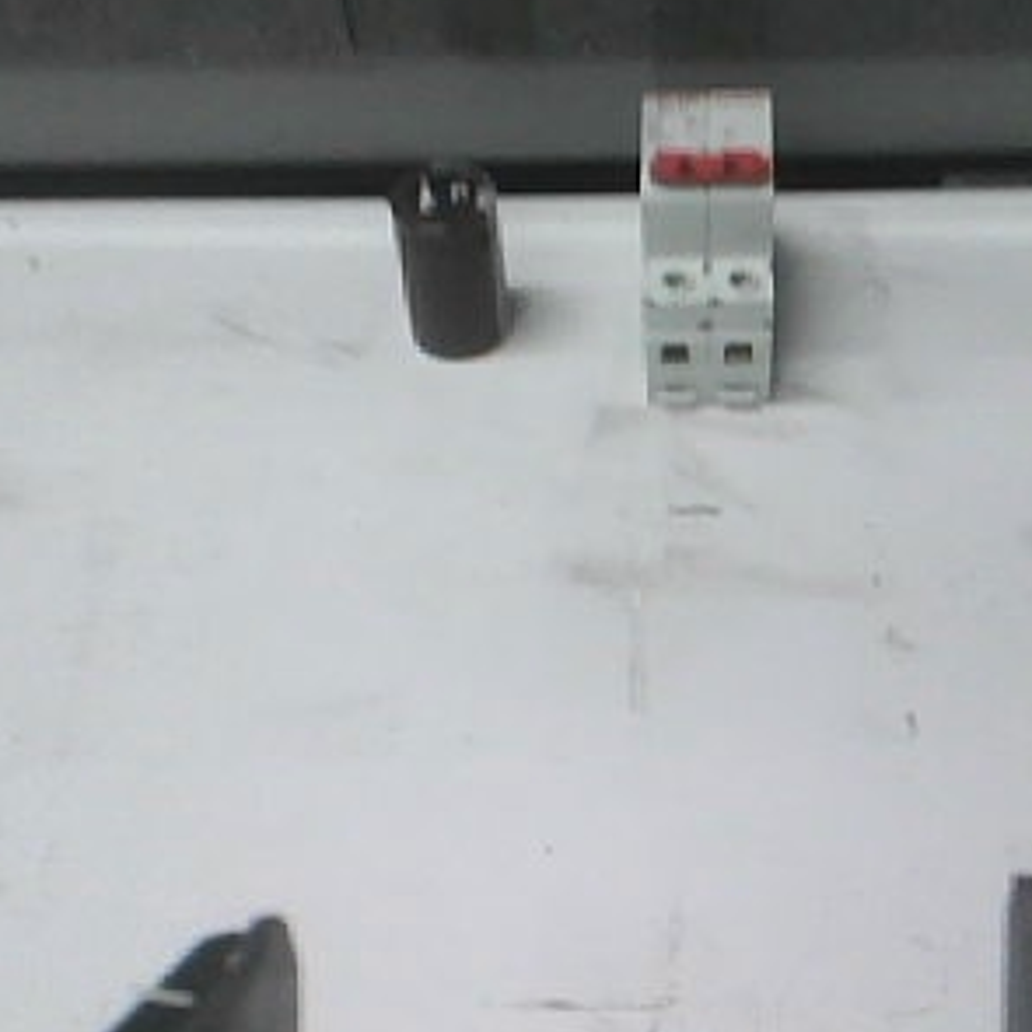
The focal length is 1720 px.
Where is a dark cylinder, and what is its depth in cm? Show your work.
Location: (442, 204)
Endpoints: (440, 166), (461, 354)
Span in pixels = sqrt((461 - 440)**2 + (354 - 166)**2) = 189 px
Real span ~ 5.4 cm
Distance from the camera = focal length * real span / span in pixels = 1720 * 5.4 / 189 = 49.1 cm
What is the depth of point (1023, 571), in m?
0.45
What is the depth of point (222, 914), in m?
0.39
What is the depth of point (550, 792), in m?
0.41
